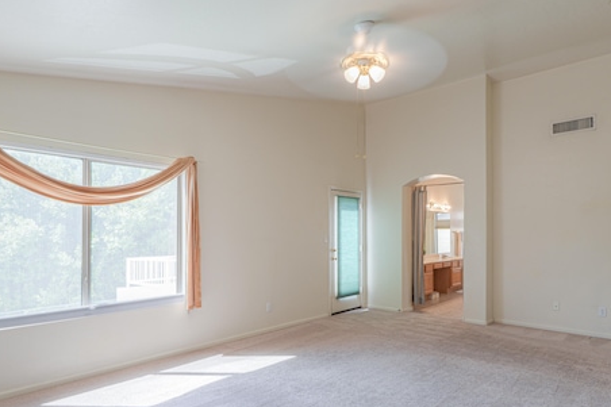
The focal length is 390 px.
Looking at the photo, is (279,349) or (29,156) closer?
(29,156)

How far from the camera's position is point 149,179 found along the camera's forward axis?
4.22 m

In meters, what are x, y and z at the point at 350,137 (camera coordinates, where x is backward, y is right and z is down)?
(-6.99, 0.80, -1.15)

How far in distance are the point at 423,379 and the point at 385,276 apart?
10.9ft

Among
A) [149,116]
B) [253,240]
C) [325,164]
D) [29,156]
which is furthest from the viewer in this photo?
[325,164]

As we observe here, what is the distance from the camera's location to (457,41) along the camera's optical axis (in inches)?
171

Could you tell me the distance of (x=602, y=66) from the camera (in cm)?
505

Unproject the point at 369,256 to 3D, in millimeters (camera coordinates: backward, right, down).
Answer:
(-7003, 1172, 982)

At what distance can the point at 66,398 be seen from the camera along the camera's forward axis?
10.3 ft

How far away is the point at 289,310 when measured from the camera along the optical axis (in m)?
5.69

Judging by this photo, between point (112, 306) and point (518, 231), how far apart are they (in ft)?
17.7

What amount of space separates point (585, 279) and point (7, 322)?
21.3 feet

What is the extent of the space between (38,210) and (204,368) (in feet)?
7.11

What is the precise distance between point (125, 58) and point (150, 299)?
2.43 meters

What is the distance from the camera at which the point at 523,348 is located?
4.38 metres

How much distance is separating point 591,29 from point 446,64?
1.49 meters

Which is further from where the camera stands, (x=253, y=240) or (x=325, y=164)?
(x=325, y=164)

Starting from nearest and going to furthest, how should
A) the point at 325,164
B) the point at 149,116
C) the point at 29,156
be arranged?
the point at 29,156 < the point at 149,116 < the point at 325,164

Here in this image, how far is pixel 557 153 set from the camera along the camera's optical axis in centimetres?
534

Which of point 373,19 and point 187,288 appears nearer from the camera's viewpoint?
point 373,19

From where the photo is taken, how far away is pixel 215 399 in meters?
3.10

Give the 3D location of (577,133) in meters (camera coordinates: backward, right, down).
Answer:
(-5.19, 3.61, -0.91)

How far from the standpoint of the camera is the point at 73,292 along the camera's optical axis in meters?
3.72
